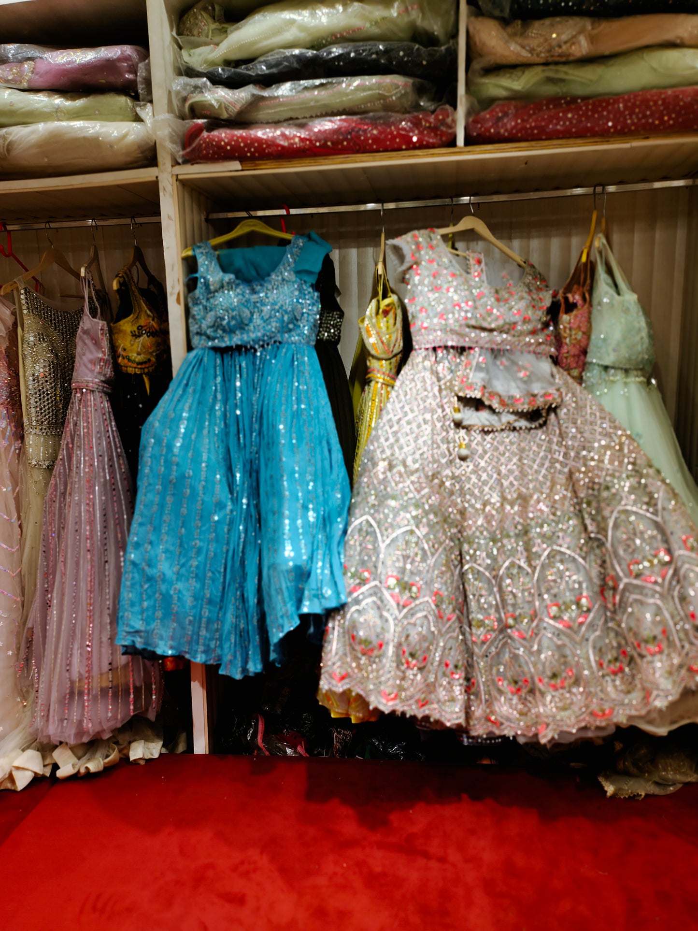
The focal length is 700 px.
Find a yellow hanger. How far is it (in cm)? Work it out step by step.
Location: (241, 232)
Edge pixels: (181, 253), (292, 233)
Span in pixels = sqrt((292 - 181)^2 + (253 - 233)^2) = 113 px
Physical span ≈ 36.9 cm
Depth = focal length * physical span / span in pixels = 700 * 36.9 / 113 = 228.6 cm
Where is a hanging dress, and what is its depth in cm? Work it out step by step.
Location: (86, 567)
Edge pixels: (82, 742), (86, 280)
Span in pixels = sqrt((86 - 82)^2 + (742 - 280)^2) = 462 px
Physical span ≈ 152.8 cm
Depth = focal length * physical span / span in pixels = 700 * 152.8 / 462 = 231.5 cm
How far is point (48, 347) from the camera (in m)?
2.468
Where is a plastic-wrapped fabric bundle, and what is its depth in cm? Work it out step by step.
Location: (322, 137)
Edge pixels: (186, 146), (454, 127)
Span in pixels = sqrt((454 - 186)^2 + (146 - 127)^2) = 269 px
Physical span ≈ 81.5 cm
Depth = focal length * physical span / span in pixels = 700 * 81.5 / 269 = 212.1 cm
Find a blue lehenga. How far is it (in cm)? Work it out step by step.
Location: (241, 471)
Edge pixels: (211, 661), (271, 248)
Span in pixels = sqrt((271 - 211)^2 + (661 - 248)^2) = 417 px
Physical span ≈ 126.6 cm
Depth = focal length * physical span / span in pixels = 700 * 126.6 / 417 = 212.5 cm
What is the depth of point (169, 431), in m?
2.126
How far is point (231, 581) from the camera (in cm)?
214.8
